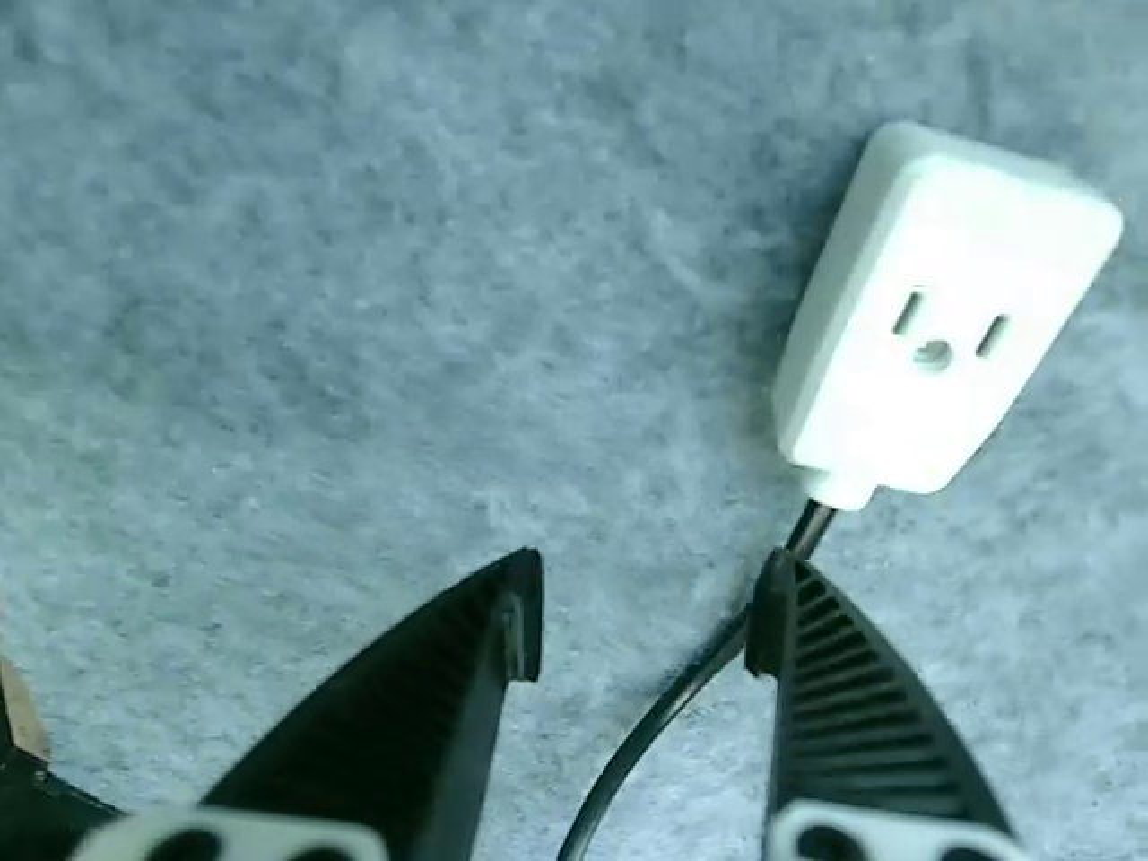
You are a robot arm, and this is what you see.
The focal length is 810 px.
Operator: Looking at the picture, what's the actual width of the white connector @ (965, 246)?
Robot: I'd put it at 3.2 centimeters.
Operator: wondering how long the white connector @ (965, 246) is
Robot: 5.7 centimeters.
